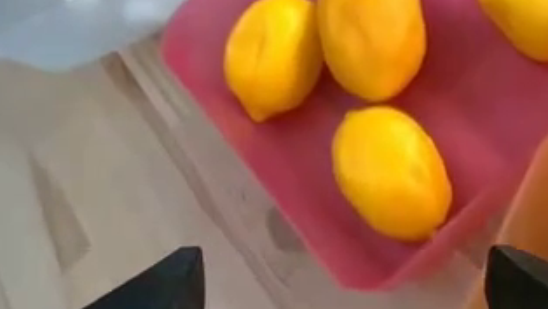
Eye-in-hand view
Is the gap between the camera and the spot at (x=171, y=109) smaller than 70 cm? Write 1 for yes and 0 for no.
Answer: 1
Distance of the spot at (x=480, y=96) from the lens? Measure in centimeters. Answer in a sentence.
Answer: The z-distance from the camera to the spot at (x=480, y=96) is 28.3 cm.
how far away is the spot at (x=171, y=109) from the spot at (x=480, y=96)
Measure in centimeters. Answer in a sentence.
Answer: The vector from the spot at (x=480, y=96) to the spot at (x=171, y=109) has a length of 20.1 cm.
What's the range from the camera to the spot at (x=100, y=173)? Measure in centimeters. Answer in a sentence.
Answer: From the lens, the spot at (x=100, y=173) is about 40.3 cm away.
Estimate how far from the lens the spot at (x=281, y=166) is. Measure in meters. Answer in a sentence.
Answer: The depth of the spot at (x=281, y=166) is 0.325 m.
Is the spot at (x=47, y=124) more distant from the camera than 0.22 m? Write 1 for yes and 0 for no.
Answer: 1
